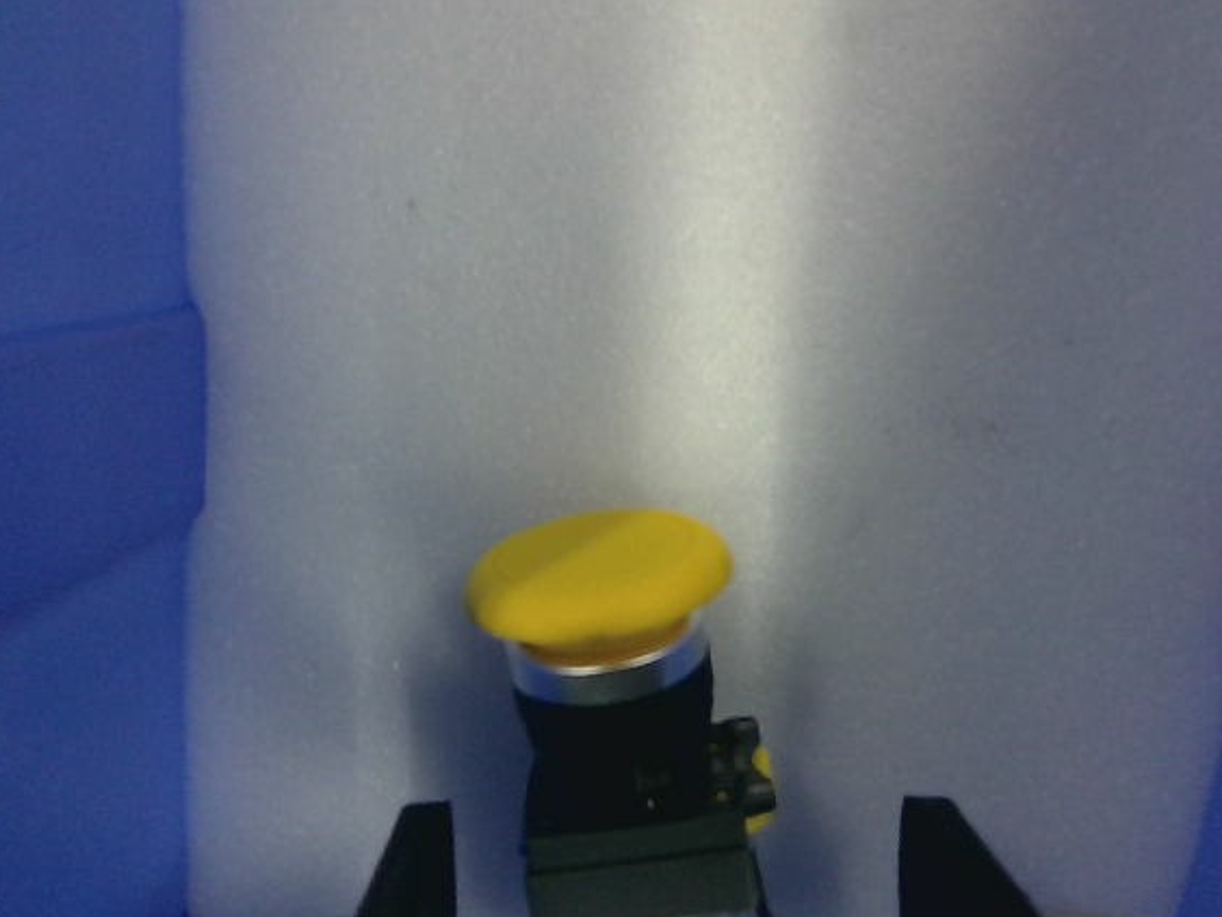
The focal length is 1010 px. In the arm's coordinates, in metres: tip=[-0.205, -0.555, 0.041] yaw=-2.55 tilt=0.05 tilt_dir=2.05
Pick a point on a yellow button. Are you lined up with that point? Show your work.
Yellow button: at (592, 582)
Spot straight below the gripper: (674, 846)
Error right in the picture ≈ -0.012 m
Error up in the picture ≈ 0.045 m
Picture right, in the arm's axes = (cos(yaw), sin(yaw)) = (cos(-2.55), sin(-2.55)) = (-0.830, -0.558)
Picture up, in the arm's axes = (-sin(yaw), cos(yaw)) = (0.558, -0.830)
Move = error right * picture right + error up * picture up = -0.012 * (-0.830, -0.558) + 0.045 * (0.558, -0.830) = (0.035, -0.031) m
Target = tip + move = (-0.205, -0.555) + (0.035, -0.031) = (-0.170, -0.586) m
Distance to move = sqrt(0.035^2 + (-0.031)^2) = 0.047 m
Lined up (within 0.02 m)? 0.047 >= 0.02, so no
